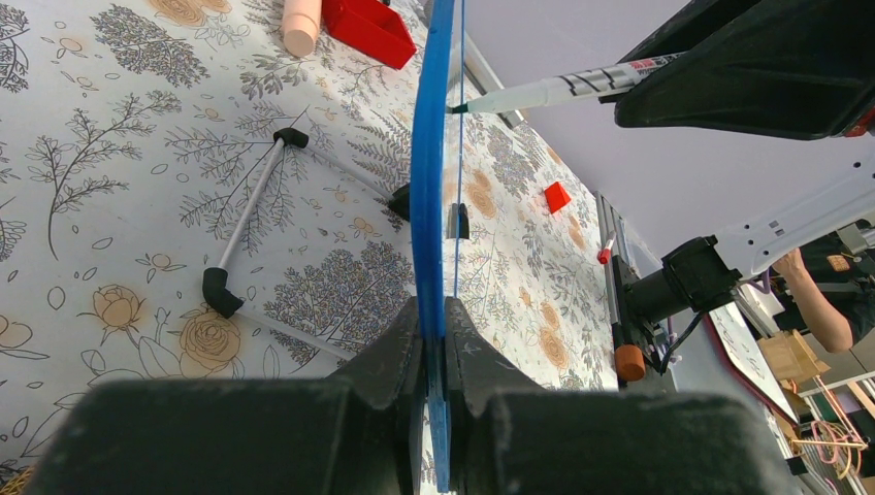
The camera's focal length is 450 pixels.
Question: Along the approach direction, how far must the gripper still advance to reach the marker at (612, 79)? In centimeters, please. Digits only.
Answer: 7.1

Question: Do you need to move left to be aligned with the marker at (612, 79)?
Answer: no

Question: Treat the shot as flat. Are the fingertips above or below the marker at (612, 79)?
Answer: below

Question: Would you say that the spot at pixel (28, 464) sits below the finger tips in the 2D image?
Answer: yes

